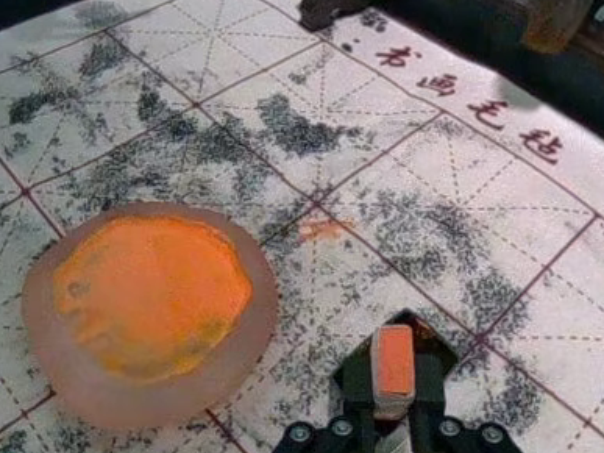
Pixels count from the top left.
Input: Could you estimate how far pixel (395, 449) is from the camera? (in mm)
Output: ~224 mm.
Input: Could you estimate how far pixel (434, 60) is from the camera? (in mm)
Output: ~372 mm.
Input: Could you estimate how far pixel (136, 416) is from the camera? (in mm)
Output: ~233 mm.
Input: Could you estimate how far pixel (156, 425) is from the camera? (in mm)
Output: ~233 mm.
Input: Could you estimate how far pixel (540, 17) is from the camera? (in mm)
Output: ~272 mm.
